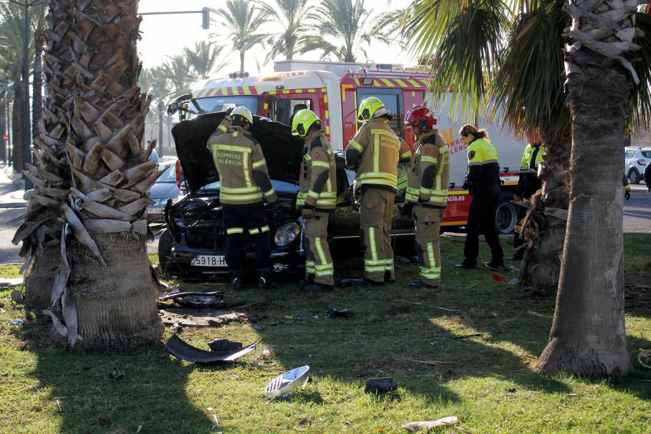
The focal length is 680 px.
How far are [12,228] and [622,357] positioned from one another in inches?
523

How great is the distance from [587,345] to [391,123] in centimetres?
847

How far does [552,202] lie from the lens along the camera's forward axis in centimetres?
718

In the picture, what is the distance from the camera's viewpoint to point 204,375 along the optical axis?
471cm

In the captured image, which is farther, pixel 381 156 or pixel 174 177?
pixel 174 177

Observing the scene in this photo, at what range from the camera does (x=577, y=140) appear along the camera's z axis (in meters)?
4.58

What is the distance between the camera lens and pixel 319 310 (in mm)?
6891

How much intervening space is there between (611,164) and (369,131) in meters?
3.81

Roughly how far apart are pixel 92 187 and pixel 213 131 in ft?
11.0

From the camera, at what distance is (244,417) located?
3.91m

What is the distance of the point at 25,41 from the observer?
22453mm

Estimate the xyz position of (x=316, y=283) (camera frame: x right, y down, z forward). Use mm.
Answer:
(-101, 764, 7809)

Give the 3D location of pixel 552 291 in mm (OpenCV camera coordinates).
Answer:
(2421, 792, 7238)

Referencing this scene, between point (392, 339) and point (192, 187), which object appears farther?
point (192, 187)

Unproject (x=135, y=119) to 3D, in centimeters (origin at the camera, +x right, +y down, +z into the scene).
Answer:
(-148, -76, 527)

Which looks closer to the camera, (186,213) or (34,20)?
(186,213)

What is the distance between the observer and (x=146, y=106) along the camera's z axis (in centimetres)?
545

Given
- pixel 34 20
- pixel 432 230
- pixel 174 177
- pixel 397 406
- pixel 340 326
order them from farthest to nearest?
pixel 34 20 → pixel 174 177 → pixel 432 230 → pixel 340 326 → pixel 397 406

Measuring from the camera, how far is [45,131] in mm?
5949

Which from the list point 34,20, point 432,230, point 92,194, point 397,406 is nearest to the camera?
point 397,406

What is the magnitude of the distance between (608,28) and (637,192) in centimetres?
2362

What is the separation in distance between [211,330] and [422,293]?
2.68 meters

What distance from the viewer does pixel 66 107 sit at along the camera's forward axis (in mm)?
5340
